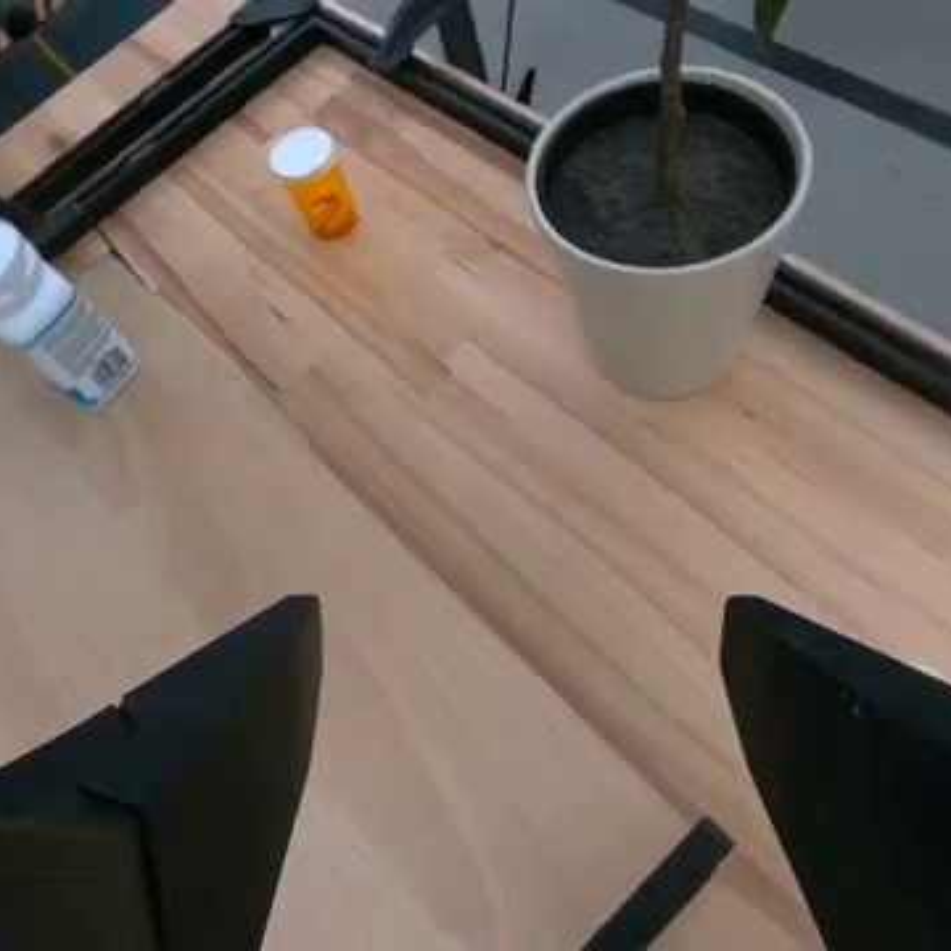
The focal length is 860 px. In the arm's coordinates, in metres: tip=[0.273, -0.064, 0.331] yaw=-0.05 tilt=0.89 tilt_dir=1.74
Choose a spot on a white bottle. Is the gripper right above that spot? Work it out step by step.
White bottle: at (1, 286)
Going straight down, the gripper lands at: (636, 820)
Gap right in the picture: about -0.224 m
Gap up in the picture: about 0.195 m
Picture right, in the arm's axes = (cos(yaw), sin(yaw)) = (cos(-0.05), sin(-0.05)) = (0.999, -0.050)
Picture up, in the arm's axes = (-sin(yaw), cos(yaw)) = (0.050, 0.999)
Move = gap right * picture right + gap up * picture up = -0.224 * (0.999, -0.050) + 0.195 * (0.050, 0.999) = (-0.214, 0.206) m
Goal = tip + move = (0.273, -0.064) + (-0.214, 0.206) = (0.059, 0.142) m
Distance to move = sqrt((-0.214)^2 + 0.206^2) = 0.297 m
Lined up (within 0.02 m)? 0.297 >= 0.02, so no
